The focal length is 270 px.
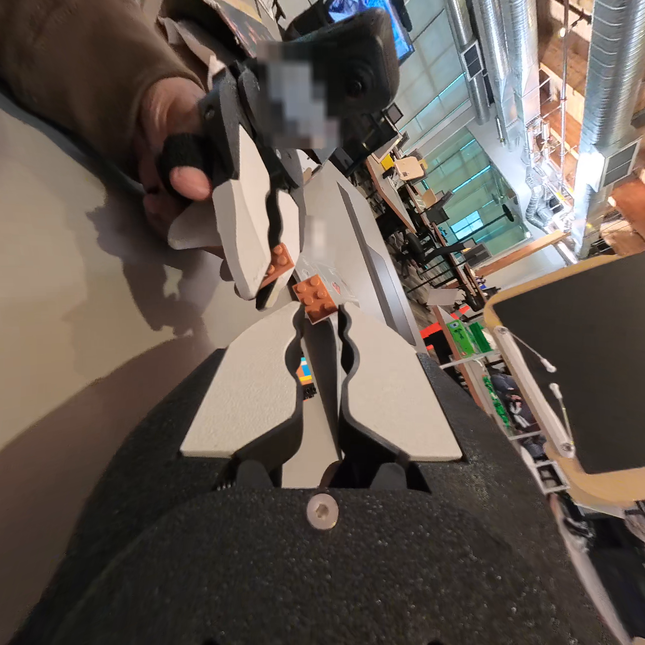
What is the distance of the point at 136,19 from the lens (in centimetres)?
16.7

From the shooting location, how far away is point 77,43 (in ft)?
0.520

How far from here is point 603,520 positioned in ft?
5.246

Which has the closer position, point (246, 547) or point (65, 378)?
point (246, 547)

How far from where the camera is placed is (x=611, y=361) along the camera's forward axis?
0.414 m

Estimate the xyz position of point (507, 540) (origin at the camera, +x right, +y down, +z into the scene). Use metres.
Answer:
(0.034, 0.040, 0.050)

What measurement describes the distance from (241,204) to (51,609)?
134 mm

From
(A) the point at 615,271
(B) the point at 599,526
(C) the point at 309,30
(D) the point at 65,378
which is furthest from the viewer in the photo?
(C) the point at 309,30

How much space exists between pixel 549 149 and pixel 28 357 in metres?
7.047

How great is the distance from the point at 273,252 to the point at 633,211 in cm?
622.1

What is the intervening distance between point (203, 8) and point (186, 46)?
48 millimetres

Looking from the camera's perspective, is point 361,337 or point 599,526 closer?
point 361,337

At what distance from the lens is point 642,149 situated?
3.381 metres

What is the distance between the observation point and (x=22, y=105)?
18.1cm

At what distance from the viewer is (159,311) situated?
7.48 inches

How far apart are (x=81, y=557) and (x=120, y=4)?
0.270 meters

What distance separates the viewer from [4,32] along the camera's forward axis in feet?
0.498

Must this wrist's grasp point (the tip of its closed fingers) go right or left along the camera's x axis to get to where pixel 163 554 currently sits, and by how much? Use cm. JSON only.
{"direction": "left", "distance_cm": 2.6}

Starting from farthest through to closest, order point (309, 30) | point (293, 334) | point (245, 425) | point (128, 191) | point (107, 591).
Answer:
point (309, 30), point (128, 191), point (293, 334), point (245, 425), point (107, 591)

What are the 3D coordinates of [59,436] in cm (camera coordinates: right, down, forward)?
(-12.3, 5.3, 12.6)

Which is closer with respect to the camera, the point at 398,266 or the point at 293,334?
the point at 293,334

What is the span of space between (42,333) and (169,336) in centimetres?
6.2

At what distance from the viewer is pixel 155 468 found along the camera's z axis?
6.0cm

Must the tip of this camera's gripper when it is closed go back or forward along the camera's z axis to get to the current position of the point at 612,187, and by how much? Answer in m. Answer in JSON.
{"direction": "forward", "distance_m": 3.567}

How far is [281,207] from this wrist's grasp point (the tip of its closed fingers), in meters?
0.073

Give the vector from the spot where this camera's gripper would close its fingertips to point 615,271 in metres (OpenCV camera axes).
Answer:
(0.484, -0.076, 0.303)

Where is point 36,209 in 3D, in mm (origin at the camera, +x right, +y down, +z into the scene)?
(-169, -67, 161)
